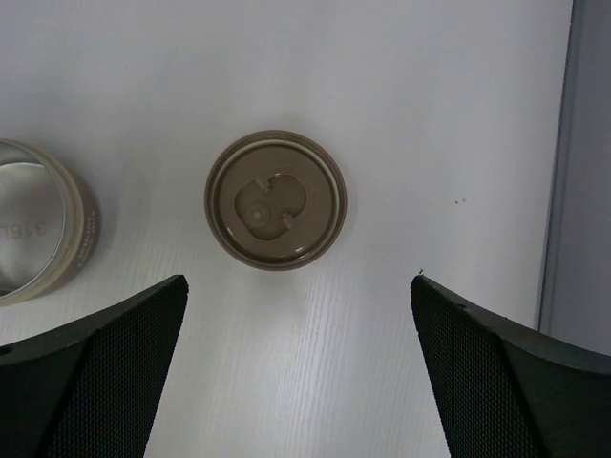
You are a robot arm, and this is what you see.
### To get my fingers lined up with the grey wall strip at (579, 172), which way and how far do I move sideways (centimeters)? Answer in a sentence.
Laterally, the grey wall strip at (579, 172) lies away from the gripper tips by 27.4 centimeters right.

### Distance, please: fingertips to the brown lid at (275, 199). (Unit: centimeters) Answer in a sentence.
Measured from the fingertips, the brown lid at (275, 199) is 17.7 centimeters away.

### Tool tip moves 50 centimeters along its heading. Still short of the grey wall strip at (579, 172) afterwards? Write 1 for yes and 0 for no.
0

